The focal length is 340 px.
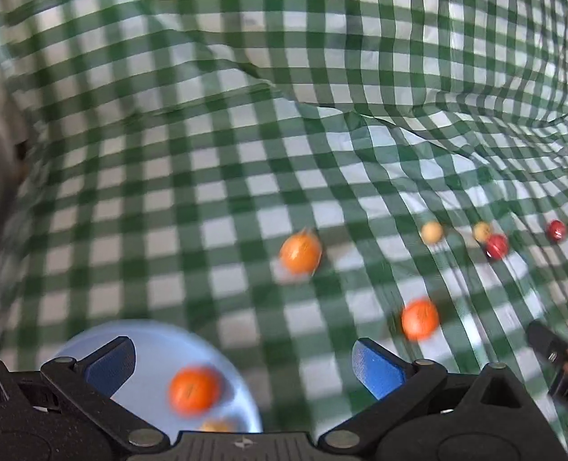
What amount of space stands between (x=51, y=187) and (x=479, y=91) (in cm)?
72.4

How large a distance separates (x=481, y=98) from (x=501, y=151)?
5.06 inches

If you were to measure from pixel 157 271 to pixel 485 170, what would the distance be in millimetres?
456

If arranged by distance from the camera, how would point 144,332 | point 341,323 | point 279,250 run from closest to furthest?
point 144,332 → point 341,323 → point 279,250

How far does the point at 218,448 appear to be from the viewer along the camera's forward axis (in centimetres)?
5.1

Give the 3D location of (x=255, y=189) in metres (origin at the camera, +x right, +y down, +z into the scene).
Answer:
(-0.032, -0.047, 0.379)

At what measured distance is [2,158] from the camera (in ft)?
0.930

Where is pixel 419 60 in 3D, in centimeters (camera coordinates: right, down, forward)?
(23.3, -28.6, 47.6)

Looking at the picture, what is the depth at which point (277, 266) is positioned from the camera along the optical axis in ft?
1.052

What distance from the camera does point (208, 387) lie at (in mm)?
215

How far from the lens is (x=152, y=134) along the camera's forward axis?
0.411 meters

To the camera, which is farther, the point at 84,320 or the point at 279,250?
the point at 279,250

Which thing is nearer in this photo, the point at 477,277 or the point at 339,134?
the point at 477,277

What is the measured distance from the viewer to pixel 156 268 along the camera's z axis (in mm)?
304

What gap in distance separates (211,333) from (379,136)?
32.3 cm

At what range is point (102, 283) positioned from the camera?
284 millimetres

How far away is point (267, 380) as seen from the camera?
0.816ft
